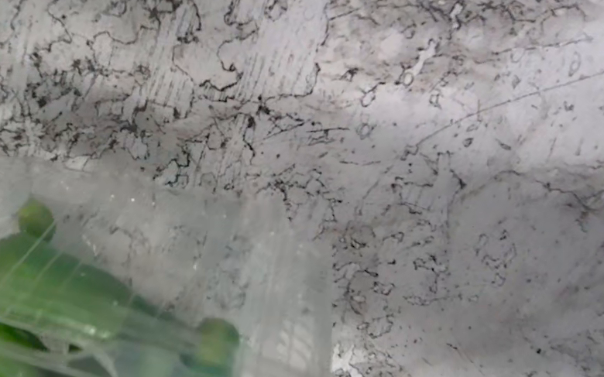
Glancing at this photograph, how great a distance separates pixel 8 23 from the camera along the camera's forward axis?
14.3cm

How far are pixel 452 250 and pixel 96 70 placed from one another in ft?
0.64

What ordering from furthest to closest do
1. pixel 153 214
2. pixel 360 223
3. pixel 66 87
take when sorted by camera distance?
pixel 360 223
pixel 153 214
pixel 66 87

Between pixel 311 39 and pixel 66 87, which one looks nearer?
pixel 66 87

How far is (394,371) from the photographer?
29.9 centimetres

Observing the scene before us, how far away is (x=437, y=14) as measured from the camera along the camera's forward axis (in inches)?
8.94

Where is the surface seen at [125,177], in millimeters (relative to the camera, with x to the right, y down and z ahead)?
(-65, -3, 184)

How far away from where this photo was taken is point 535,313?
13.28 inches

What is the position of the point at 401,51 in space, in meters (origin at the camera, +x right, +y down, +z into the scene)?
(0.037, -0.052, 0.225)

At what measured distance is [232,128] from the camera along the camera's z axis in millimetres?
199

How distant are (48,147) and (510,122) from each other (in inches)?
8.13

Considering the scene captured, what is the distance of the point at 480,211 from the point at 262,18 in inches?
5.90

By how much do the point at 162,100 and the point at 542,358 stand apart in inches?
10.96

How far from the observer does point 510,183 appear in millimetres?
286

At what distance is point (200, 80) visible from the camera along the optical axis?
7.29 inches

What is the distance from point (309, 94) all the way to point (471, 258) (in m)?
0.13

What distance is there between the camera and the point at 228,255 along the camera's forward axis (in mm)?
220

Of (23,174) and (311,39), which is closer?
(23,174)

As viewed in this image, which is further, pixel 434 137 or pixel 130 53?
pixel 434 137

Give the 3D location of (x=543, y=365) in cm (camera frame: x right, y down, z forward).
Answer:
(13.0, 9.3, 36.1)

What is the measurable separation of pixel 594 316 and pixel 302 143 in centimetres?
23.3

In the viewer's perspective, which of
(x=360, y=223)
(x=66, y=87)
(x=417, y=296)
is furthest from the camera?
(x=417, y=296)

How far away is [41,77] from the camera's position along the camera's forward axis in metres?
0.15
